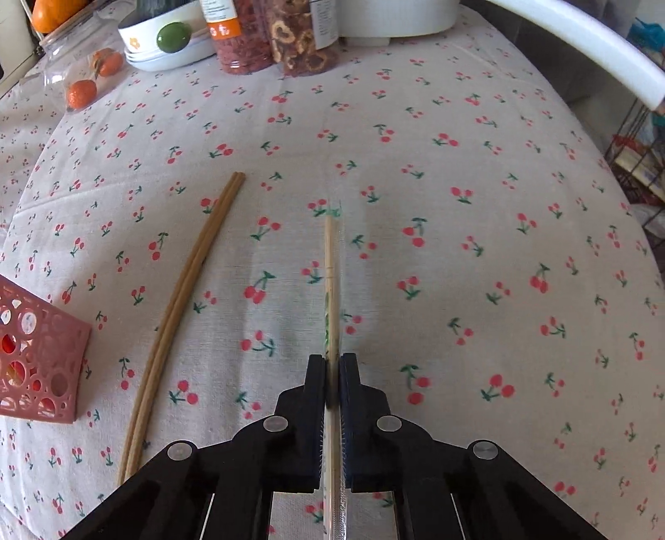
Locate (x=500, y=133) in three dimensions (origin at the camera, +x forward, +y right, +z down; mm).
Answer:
(184, 121, -107)

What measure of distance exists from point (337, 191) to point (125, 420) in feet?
0.577

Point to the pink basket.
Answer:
[38, 357]

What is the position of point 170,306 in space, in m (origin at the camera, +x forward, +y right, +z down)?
(0.147, -0.087, 0.014)

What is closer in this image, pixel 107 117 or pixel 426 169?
pixel 426 169

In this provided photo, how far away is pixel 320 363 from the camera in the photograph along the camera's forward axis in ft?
0.313

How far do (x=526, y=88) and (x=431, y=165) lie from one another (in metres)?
0.165

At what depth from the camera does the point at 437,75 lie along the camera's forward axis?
0.212 m

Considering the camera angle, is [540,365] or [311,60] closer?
[540,365]

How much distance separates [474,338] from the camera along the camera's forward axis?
135 mm

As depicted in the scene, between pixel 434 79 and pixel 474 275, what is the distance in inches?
6.92

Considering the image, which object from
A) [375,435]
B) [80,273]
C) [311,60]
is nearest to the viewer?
[375,435]

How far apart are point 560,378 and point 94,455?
10.29 inches

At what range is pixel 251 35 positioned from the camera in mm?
193

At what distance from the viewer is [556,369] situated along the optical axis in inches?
4.88

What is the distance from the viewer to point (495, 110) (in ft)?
0.639

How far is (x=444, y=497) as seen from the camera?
43 millimetres

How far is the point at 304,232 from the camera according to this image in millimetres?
162
